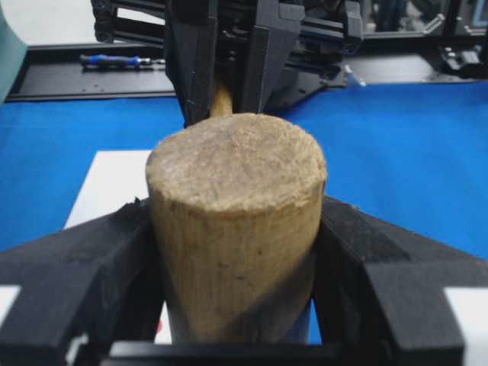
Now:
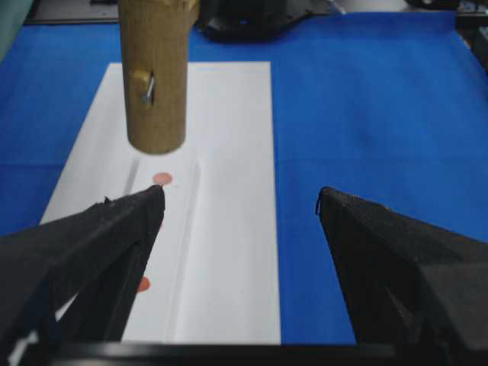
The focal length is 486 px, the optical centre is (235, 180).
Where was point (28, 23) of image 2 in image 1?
[10, 99]
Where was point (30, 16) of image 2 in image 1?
[13, 91]
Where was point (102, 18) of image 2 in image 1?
[93, 92]
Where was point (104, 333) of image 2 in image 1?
on the gripper
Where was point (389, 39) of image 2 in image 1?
[415, 114]
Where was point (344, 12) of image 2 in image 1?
[363, 83]
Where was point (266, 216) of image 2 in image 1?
out of view
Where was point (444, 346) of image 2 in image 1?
on the gripper
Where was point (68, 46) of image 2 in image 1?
[53, 127]
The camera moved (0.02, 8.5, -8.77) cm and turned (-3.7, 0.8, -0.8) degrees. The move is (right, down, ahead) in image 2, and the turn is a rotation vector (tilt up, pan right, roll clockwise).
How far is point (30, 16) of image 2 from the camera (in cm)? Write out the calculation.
In image 1: (13, 91)
Lens distortion: small
With the camera's turn undone = (13, 91) rotated by (3.7, -0.8, 0.8) degrees = (3, 54)
Disparity in y = 54 − 16 = 38 px
Pixels from centre = 54 − 180 = -126 px
Depth = (focal length × move down − pixels from centre × move ahead) / disparity = (486 × 8.5 − (-126) × (-8.77)) / 38 = (4131 − 1105.02) / 38 = 3025.98 / 38 = 79.6 cm
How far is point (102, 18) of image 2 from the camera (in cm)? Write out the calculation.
In image 1: (93, 92)
Lens distortion: small
With the camera's turn undone = (93, 92) rotated by (3.7, -0.8, 0.8) degrees = (85, 57)
Disparity in y = 57 − 18 = 39 px
Pixels from centre = 57 − 180 = -123 px
Depth = (focal length × move down − pixels from centre × move ahead) / disparity = (486 × 8.5 − (-123) × (-8.77)) / 39 = (4131 − 1078.71) / 39 = 3052.29 / 39 = 78.3 cm
